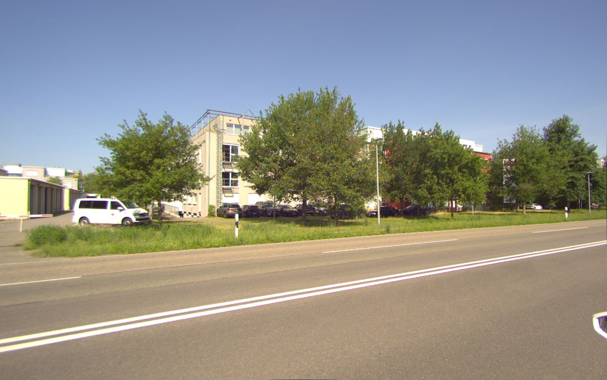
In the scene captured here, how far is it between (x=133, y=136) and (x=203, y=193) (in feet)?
76.4

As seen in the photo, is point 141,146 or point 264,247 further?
point 141,146

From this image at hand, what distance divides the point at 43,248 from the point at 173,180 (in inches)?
296

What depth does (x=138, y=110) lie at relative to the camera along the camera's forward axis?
57.4 ft

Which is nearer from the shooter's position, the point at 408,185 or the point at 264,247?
the point at 264,247

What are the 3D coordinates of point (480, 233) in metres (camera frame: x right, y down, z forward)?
(7.40, 1.68, 13.20)

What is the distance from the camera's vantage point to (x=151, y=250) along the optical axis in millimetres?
9237

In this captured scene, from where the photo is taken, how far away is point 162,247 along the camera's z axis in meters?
9.72

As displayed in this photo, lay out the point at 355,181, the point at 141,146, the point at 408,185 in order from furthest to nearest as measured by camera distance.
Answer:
the point at 408,185
the point at 355,181
the point at 141,146

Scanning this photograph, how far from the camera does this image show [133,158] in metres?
16.4

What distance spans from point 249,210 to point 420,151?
2032 centimetres

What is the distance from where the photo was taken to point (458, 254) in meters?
7.92

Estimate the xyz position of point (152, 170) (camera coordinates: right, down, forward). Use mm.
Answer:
(-7823, -1049, 15882)

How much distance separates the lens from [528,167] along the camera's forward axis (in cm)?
4069

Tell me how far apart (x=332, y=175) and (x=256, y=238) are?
1008 cm

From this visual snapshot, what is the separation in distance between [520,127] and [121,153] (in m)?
44.5

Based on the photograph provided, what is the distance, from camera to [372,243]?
1037cm

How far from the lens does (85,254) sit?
28.9ft

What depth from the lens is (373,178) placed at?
22261 millimetres

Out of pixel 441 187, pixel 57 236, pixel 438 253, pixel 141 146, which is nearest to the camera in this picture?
pixel 438 253

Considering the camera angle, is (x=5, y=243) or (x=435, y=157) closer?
(x=5, y=243)

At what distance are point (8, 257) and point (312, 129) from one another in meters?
17.9

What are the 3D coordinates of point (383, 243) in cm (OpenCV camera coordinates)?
(259, 162, 1033)
